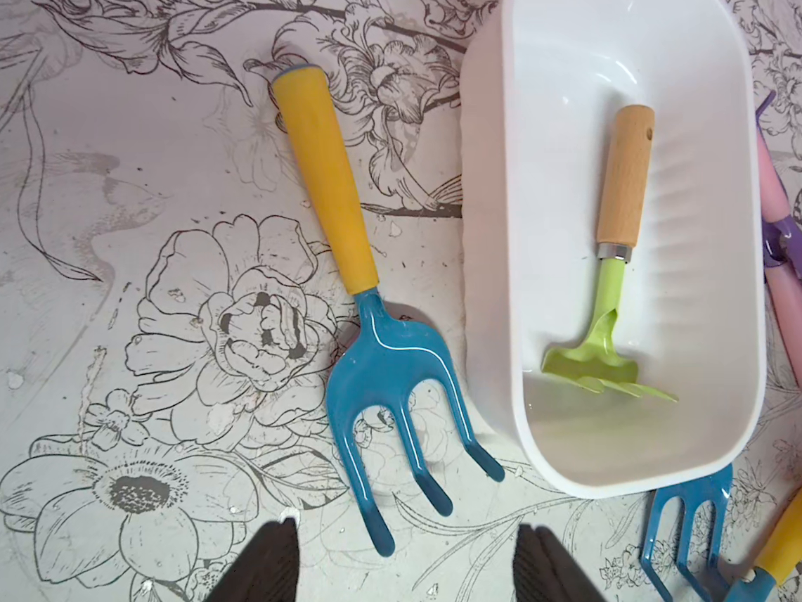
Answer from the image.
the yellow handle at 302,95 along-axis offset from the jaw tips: 16.6 cm.
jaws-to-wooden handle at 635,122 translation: Right: 13.6 cm, up: 4.1 cm and forward: 23.0 cm.
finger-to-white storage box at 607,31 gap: 28.5 cm.
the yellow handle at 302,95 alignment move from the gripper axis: Left: 4.8 cm and up: 6.2 cm.
